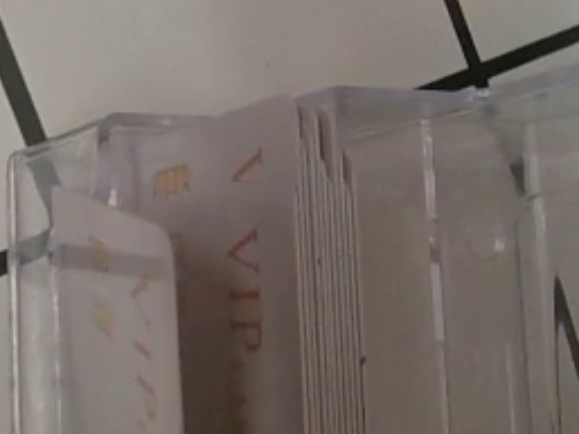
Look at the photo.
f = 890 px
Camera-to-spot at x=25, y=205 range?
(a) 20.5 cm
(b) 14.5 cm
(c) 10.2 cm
b
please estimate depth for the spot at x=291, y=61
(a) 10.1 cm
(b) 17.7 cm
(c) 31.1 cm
b
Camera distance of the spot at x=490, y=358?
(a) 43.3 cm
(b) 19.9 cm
b
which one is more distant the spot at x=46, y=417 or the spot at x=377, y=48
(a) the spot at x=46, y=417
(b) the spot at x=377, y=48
b
